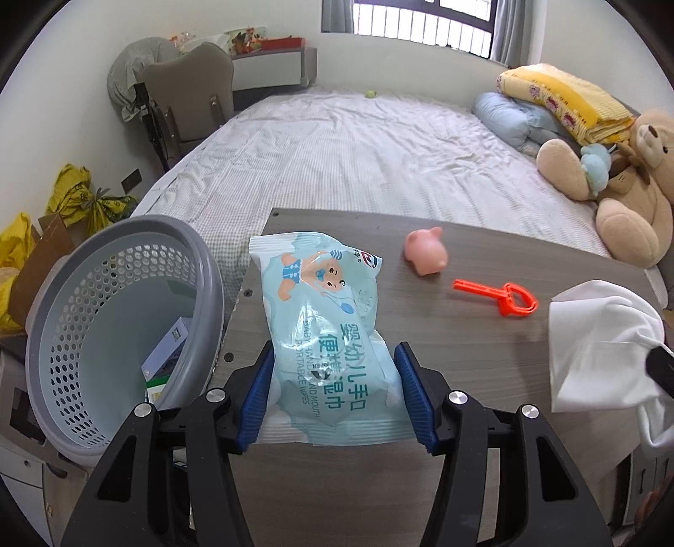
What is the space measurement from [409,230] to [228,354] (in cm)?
20.9

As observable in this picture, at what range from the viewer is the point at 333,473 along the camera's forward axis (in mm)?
127

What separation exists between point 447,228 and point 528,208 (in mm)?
448

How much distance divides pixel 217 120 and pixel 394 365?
1.253 metres

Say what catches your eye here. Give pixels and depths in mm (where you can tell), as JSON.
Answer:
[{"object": "bed", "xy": [358, 160], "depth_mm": 557}, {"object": "pink pig toy", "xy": [426, 250], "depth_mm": 210}, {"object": "teddy bear", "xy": [632, 198]}, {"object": "chair", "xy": [190, 93], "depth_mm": 769}, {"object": "grey perforated basket", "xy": [63, 328]}]

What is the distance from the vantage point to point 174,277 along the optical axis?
28.7 cm

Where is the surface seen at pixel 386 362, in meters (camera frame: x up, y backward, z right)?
(-0.034, -0.103, 0.020)

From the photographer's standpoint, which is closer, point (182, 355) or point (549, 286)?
point (182, 355)

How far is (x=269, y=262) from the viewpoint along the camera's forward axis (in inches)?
4.67

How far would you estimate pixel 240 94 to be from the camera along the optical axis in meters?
1.038

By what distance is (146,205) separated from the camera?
1.550ft

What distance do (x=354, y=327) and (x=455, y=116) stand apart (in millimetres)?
1382

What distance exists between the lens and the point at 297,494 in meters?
0.116

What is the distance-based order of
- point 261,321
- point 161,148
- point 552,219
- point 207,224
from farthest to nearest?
point 161,148, point 552,219, point 207,224, point 261,321

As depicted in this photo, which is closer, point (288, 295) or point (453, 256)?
point (288, 295)

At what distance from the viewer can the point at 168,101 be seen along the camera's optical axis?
30.95 inches

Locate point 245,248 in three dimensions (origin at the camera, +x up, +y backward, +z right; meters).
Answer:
(0.050, -0.377, -0.140)

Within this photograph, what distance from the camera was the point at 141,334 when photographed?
312 mm
